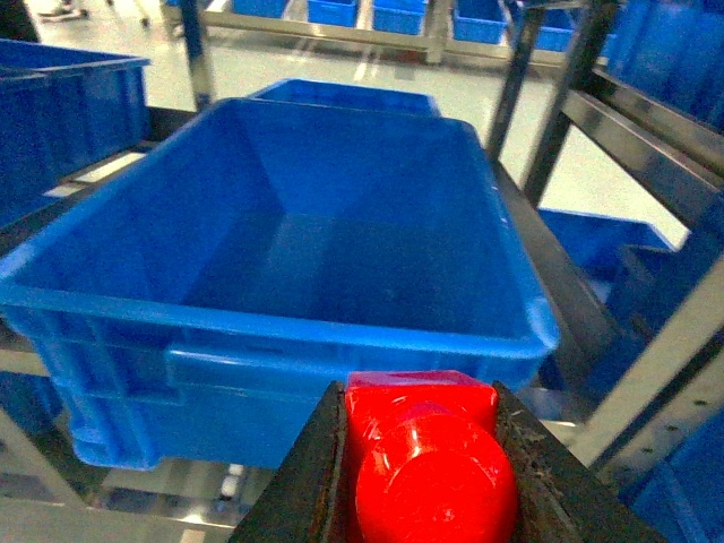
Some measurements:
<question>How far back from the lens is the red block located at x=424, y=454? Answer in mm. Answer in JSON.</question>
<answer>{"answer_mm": 71}</answer>
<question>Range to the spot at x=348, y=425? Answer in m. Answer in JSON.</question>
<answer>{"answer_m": 0.081}</answer>
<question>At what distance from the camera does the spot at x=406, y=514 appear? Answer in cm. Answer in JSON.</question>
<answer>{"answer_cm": 6.8}</answer>
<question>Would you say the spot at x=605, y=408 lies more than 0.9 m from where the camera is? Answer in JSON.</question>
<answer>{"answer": false}</answer>
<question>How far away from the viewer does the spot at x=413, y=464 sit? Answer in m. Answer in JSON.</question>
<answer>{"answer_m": 0.070}</answer>
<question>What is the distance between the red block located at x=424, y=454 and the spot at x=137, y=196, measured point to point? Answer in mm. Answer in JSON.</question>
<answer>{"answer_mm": 384}</answer>
